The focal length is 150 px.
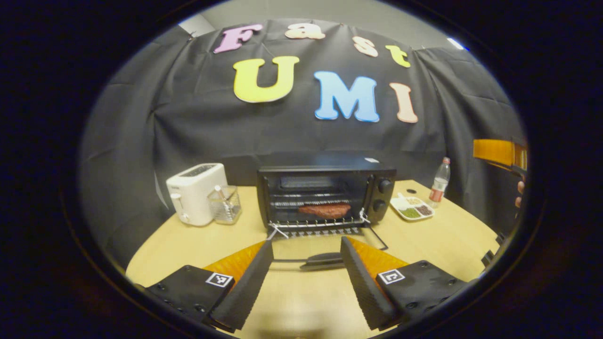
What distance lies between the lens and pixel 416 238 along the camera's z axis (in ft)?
1.002

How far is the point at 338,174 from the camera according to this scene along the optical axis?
1.103ft

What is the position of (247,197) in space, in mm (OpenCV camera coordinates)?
(-238, 122, 627)

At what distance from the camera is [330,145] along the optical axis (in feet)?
2.421

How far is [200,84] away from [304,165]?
30.81 inches

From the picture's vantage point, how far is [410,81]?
0.671 metres

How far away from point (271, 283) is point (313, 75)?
3.037ft

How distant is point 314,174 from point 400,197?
44.3 centimetres

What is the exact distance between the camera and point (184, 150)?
2.077 ft

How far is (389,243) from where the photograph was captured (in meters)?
0.316

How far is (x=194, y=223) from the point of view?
37.9 cm

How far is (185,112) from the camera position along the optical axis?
0.569m

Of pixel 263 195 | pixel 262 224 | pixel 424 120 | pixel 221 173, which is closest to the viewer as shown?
pixel 263 195

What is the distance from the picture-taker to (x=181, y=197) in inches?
13.42

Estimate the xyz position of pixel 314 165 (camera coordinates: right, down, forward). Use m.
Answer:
(0.031, -0.019, 0.365)

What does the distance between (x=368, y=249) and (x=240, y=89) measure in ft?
2.692

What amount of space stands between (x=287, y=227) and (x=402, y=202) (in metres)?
0.446

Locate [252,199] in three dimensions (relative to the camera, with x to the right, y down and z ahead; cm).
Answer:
(-20.7, 12.8, 60.7)

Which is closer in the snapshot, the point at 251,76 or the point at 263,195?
the point at 263,195

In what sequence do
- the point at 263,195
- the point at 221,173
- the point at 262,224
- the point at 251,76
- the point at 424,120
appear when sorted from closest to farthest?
the point at 263,195 < the point at 262,224 < the point at 221,173 < the point at 251,76 < the point at 424,120

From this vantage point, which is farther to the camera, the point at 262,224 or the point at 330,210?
the point at 262,224

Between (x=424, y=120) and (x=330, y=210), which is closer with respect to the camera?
(x=330, y=210)

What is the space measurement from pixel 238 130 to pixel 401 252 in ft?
2.703
